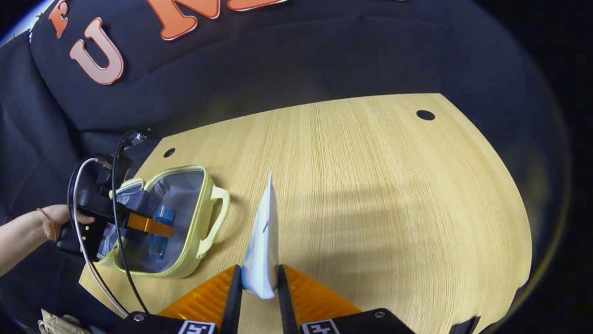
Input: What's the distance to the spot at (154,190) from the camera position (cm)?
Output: I'd say 44.5 centimeters.
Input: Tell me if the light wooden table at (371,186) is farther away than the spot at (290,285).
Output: yep
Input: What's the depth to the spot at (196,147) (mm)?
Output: The spot at (196,147) sits about 621 millimeters away.
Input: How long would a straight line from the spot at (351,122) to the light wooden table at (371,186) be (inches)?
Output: Around 8.7 inches.
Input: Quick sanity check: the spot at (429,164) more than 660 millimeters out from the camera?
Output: nope
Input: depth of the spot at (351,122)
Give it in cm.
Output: The depth is 50.6 centimeters.
